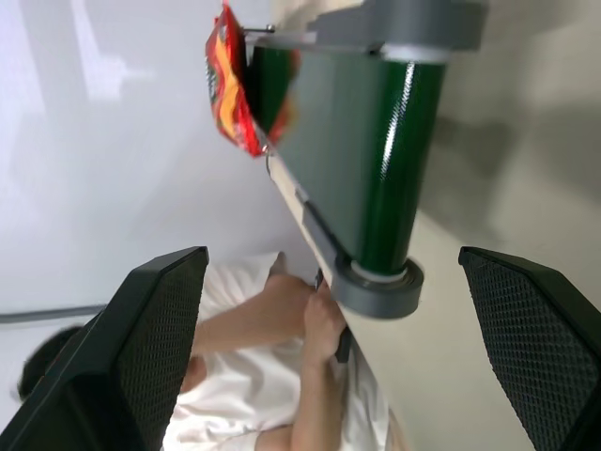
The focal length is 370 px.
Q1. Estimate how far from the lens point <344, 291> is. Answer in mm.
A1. 122 mm.

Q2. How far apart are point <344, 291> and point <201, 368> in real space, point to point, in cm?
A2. 70.0 cm.

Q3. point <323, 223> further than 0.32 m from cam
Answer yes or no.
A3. No.

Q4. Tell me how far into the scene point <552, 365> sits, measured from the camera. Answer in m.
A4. 0.067 m.

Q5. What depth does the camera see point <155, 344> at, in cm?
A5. 7.0 cm.

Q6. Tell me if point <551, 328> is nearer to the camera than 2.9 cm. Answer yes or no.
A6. No.

